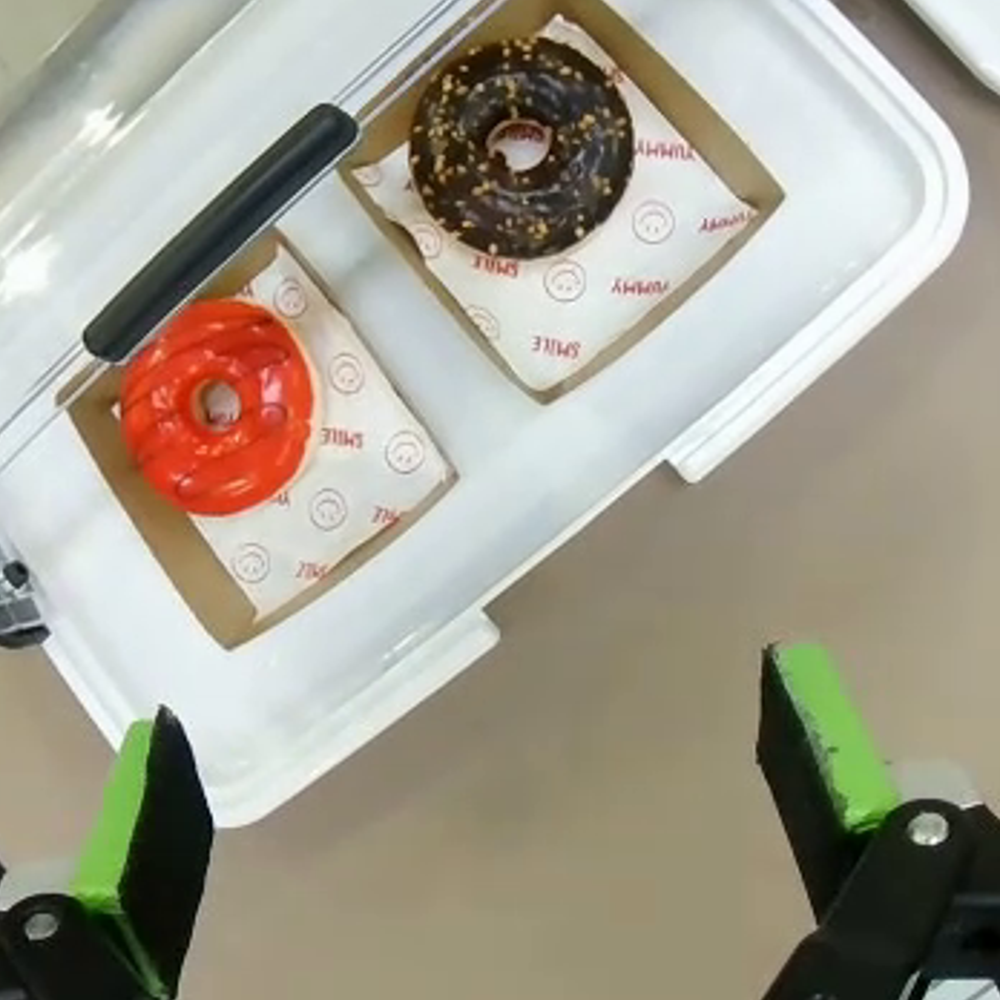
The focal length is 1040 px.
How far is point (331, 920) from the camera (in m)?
0.461
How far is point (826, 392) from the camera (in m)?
0.411
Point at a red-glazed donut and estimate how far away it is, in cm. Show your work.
Location: (216, 389)
Opposite edges: (147, 480), (294, 343)
Apparent size = √((294 - 147)² + (480 - 343)²) = 201 px
Actual size ≈ 8.8 cm
Depth = focal length · actual size / apparent size = 1040 · 8.8 / 201 = 45.5 cm
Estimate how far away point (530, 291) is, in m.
0.428
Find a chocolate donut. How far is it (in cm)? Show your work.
Location: (515, 93)
Opposite edges: (409, 147), (633, 147)
Apparent size = 633 - 409 = 224 px
Actual size ≈ 9.2 cm
Depth = focal length · actual size / apparent size = 1040 · 9.2 / 224 = 42.7 cm
